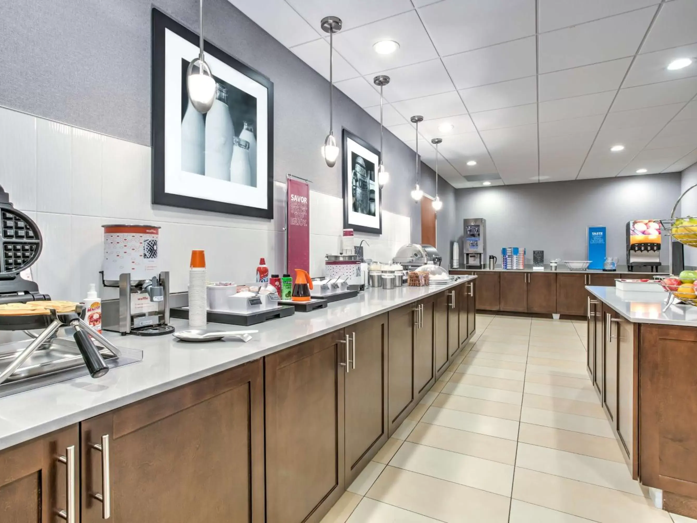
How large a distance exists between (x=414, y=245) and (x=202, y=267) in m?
3.40

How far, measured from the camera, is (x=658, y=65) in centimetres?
311

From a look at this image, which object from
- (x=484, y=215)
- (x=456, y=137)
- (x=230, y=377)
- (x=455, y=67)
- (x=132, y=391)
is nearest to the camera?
(x=132, y=391)

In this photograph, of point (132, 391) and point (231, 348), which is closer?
point (132, 391)

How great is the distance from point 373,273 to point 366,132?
1.66 metres

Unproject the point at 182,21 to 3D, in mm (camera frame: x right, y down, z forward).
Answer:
(-864, -1246, 1971)

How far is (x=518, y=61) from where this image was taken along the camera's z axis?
308cm

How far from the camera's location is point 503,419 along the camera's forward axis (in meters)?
2.79

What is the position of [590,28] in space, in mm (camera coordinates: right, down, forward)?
(1644, -1583, 2642)

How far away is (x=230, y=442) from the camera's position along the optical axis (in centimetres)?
113

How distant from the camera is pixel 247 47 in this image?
2.44 metres

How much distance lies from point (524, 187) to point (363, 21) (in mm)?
6791

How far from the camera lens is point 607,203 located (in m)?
7.60

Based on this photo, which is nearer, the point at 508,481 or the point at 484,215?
the point at 508,481

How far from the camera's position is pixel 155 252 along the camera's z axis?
153 centimetres

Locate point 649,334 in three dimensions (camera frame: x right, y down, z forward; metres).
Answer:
(1.41, 0.34, 1.82)

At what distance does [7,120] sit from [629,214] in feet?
29.4

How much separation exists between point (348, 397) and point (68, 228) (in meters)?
1.38

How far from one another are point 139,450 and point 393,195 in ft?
14.2

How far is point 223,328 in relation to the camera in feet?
5.25

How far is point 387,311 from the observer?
2.19 m

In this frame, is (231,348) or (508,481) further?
(508,481)

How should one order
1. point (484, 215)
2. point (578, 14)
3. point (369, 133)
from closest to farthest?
point (578, 14) < point (369, 133) < point (484, 215)
